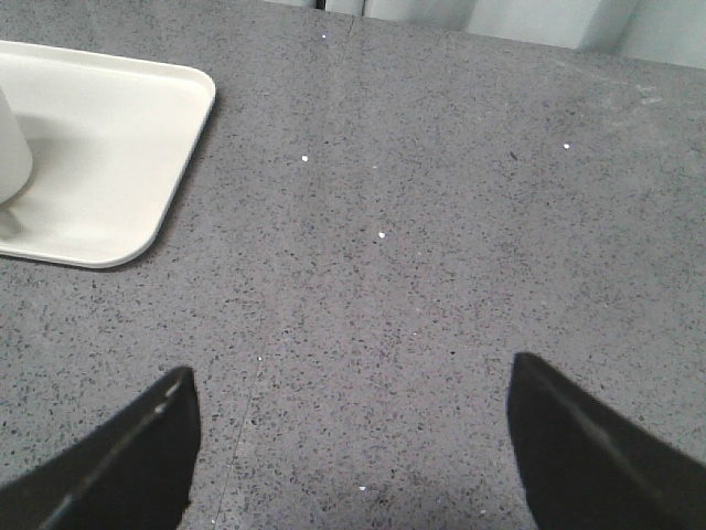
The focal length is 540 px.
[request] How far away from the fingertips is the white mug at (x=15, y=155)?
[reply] approx. 37.9 cm
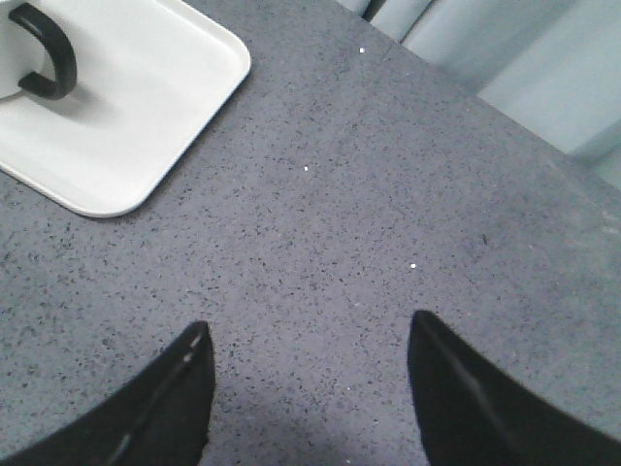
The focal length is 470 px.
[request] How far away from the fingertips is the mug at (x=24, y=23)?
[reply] approx. 28.2 cm
